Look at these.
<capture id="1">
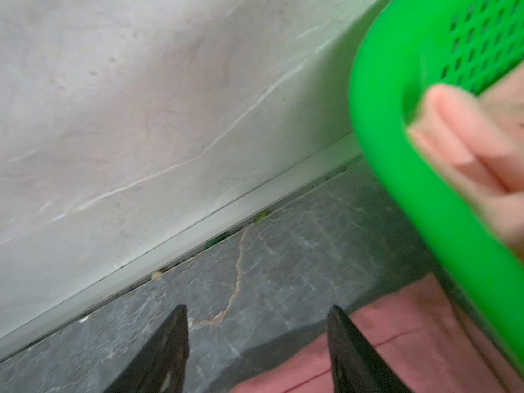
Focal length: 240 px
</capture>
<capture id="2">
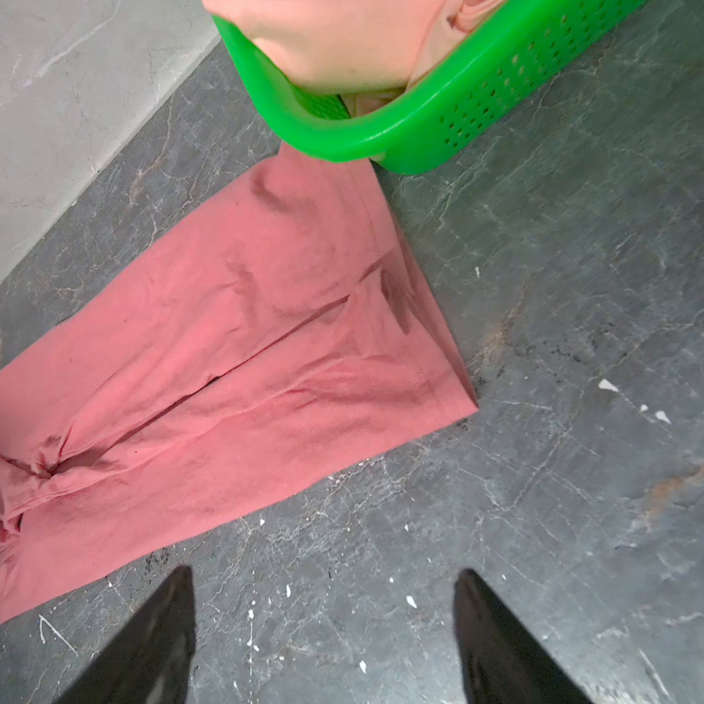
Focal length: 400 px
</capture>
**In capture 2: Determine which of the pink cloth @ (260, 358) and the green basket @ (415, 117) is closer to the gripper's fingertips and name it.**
the green basket

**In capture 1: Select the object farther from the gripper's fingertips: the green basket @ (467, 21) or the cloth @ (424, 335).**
the green basket

